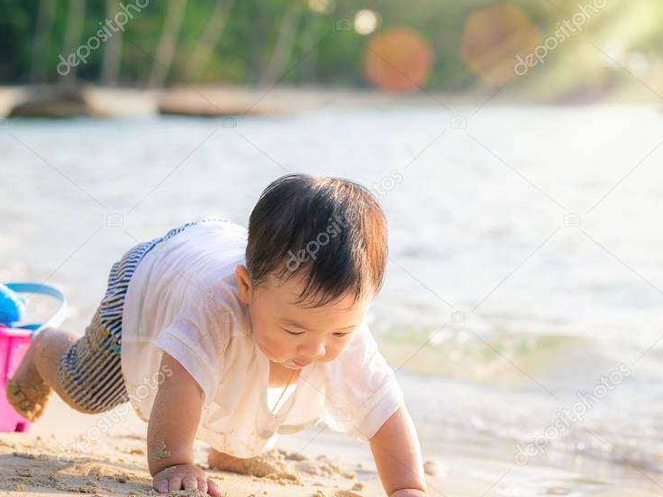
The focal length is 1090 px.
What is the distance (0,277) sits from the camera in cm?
679

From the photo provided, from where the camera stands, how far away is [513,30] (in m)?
57.2

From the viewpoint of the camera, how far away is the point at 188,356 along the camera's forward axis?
110 inches

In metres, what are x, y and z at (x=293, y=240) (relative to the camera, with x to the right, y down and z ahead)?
(-0.09, -0.02, 2.63)

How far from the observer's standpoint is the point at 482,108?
40.4 meters

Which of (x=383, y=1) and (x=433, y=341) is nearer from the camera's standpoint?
(x=433, y=341)

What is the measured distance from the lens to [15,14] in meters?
39.4

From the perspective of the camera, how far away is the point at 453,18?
56.3 meters

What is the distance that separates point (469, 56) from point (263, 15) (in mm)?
12309

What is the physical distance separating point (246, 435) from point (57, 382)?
0.65 metres

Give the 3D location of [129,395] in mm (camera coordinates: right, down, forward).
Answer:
(-600, 437, 3195)

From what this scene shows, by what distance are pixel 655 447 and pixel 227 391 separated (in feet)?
6.35

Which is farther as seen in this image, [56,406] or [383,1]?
[383,1]

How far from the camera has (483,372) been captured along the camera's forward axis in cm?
521

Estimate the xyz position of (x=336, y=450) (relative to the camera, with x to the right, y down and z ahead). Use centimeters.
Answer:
(2, 73, 390)

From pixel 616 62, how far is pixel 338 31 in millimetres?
14738

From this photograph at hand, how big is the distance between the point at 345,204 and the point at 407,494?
804 mm

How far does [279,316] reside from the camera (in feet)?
8.83

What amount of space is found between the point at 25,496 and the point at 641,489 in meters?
2.17

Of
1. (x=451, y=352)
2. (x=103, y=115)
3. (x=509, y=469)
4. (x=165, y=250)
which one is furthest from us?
(x=103, y=115)

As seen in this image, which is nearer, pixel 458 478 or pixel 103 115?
pixel 458 478

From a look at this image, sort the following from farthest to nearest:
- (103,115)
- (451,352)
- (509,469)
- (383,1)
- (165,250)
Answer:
(383,1)
(103,115)
(451,352)
(509,469)
(165,250)

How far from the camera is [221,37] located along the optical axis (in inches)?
1878
